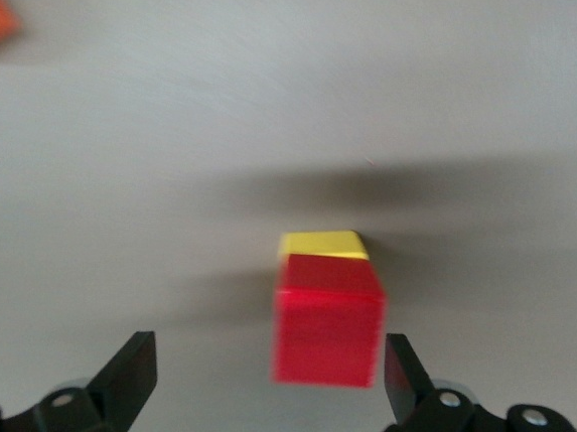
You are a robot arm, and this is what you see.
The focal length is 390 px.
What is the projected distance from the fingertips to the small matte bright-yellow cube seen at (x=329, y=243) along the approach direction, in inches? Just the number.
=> 3
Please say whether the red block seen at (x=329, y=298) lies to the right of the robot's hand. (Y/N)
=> Y
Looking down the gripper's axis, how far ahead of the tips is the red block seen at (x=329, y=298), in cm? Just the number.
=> 1
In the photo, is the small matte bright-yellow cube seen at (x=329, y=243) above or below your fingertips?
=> above
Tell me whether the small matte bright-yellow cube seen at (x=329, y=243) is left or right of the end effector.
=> right
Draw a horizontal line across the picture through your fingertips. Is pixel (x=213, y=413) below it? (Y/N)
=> Y
